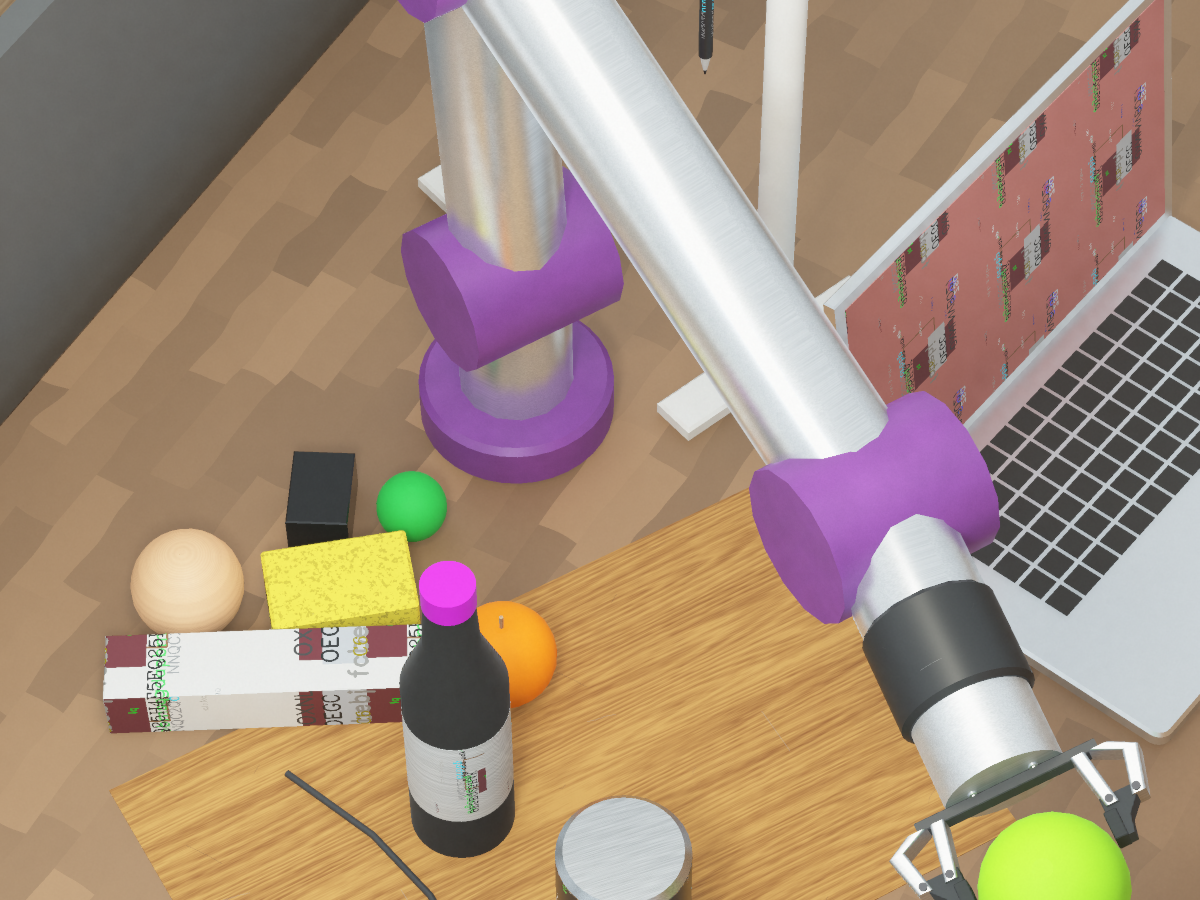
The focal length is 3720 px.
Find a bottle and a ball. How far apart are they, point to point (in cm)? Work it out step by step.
Bottle: at (456, 722), depth ≈ 201.1 cm
Ball: at (187, 583), depth ≈ 216.5 cm
Gap in the image plane ≈ 17.7 cm
Depth gap = 216.5 − 201.1 = 15.4 cm
Distance = √(gap in the image plane² + depth gap²) = √(17.7² + 15.4²) = 23.5 cm
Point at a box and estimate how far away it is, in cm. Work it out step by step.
Pixel: (255, 678)
Opposite edges: (261, 630), (264, 727)
Span in the image = √((264 − 261)² + (727 − 630)²) = 97 px
Actual span ≈ 5.7 cm
Depth = focal length × actual span / span in the image = 3720 × 5.7 / 97 = 218.6 cm
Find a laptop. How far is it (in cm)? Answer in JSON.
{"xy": [1068, 368], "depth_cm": 231.7}
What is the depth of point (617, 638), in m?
2.213
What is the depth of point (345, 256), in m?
2.392
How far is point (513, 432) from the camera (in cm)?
226.2
